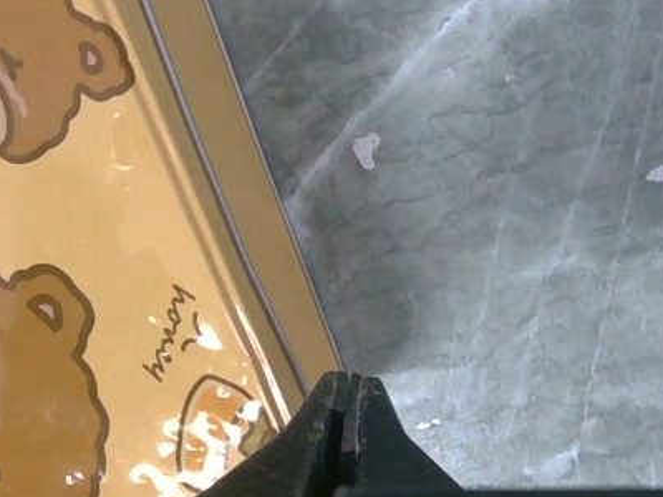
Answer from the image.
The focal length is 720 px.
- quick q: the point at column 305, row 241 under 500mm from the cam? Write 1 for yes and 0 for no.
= 1
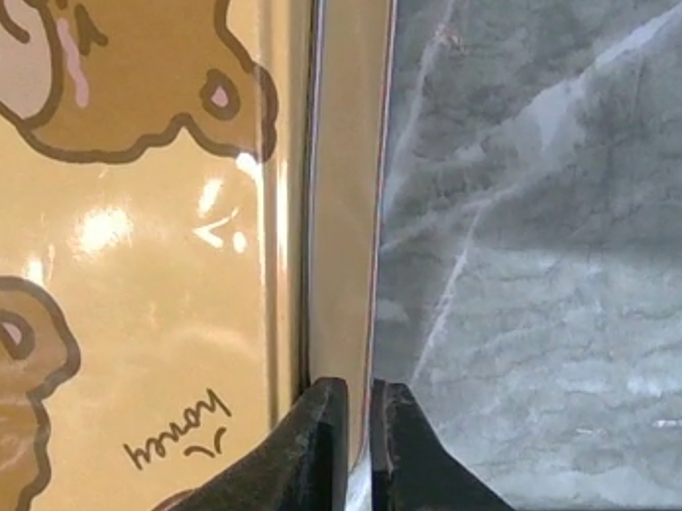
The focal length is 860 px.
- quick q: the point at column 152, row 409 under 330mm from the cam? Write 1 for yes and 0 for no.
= 1
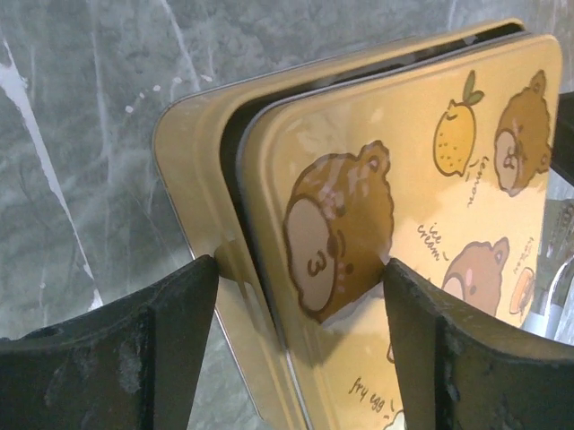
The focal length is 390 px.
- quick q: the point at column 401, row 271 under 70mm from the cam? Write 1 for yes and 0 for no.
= 0
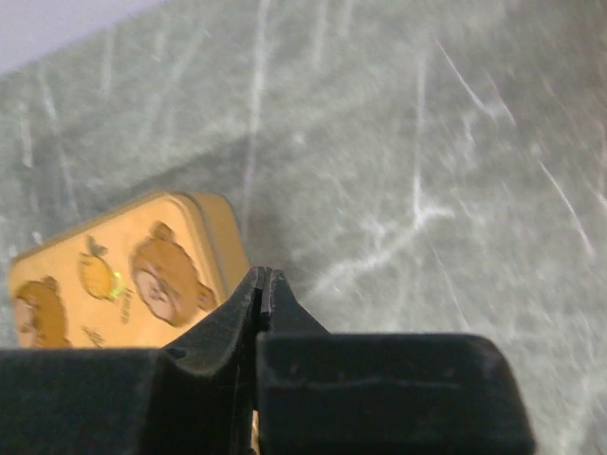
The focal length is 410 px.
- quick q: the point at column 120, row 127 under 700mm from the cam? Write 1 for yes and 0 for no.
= 1
